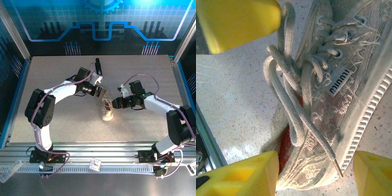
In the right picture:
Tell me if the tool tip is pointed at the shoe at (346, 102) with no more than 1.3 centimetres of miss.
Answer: No.
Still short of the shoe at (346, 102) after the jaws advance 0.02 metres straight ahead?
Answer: Yes.
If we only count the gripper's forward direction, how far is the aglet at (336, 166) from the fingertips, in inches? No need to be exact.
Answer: 1 inch.
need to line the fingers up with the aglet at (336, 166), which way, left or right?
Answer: Right.
